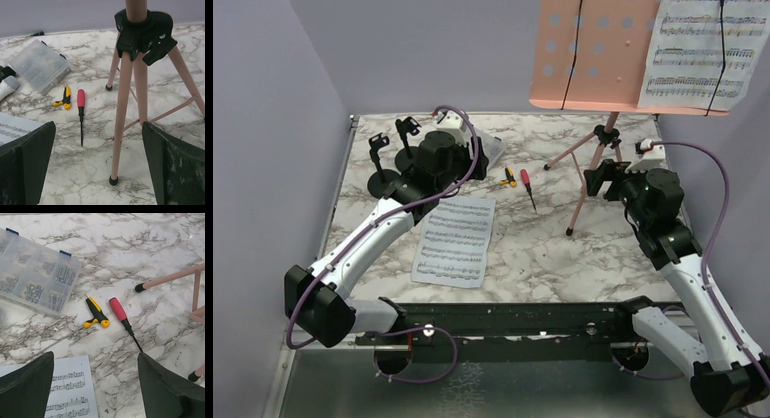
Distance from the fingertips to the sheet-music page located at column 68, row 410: 10.4 inches.
